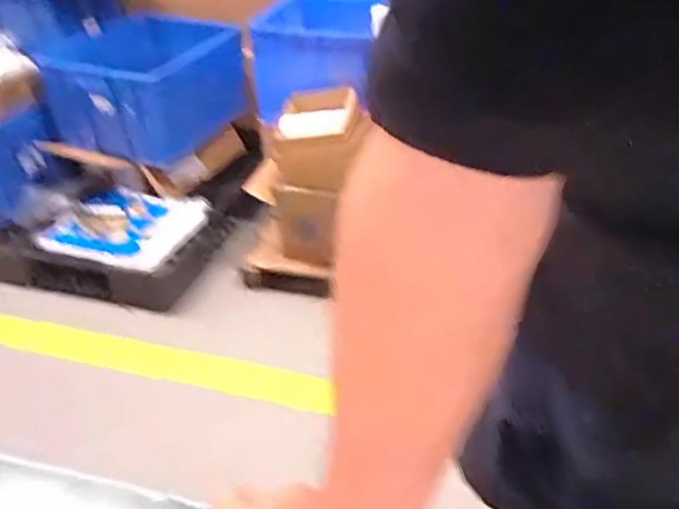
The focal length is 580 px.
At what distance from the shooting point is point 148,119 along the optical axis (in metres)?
1.802

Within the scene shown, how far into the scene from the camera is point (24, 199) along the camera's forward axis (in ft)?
5.834

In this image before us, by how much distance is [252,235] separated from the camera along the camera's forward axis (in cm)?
184.5

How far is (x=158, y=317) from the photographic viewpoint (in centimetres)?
163.0

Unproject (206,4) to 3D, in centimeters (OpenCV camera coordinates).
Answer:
(-47.1, -88.9, 210.4)

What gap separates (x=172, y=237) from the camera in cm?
168.0

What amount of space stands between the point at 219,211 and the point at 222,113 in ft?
1.124

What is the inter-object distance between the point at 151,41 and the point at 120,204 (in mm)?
509

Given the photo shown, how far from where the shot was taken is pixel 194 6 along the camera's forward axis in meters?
2.098

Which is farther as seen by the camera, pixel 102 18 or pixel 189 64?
pixel 102 18

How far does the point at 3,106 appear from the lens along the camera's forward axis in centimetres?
167.9

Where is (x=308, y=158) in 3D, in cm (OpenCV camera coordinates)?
(-7.3, -23.1, 140.0)

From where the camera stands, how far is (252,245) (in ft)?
5.981

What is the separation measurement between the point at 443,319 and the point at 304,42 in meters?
1.406

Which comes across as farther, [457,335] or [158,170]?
[158,170]

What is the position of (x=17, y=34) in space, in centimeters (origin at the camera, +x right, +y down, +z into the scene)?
(-90.6, -62.1, 170.4)

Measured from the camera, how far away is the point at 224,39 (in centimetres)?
182.3

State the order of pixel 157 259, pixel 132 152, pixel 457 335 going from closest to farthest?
pixel 457 335 < pixel 157 259 < pixel 132 152

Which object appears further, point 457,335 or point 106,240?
point 106,240

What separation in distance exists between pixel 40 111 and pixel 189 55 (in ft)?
1.477

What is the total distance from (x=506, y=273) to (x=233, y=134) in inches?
72.37

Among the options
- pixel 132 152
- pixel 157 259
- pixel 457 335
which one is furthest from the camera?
pixel 132 152

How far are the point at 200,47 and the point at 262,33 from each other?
0.993 feet
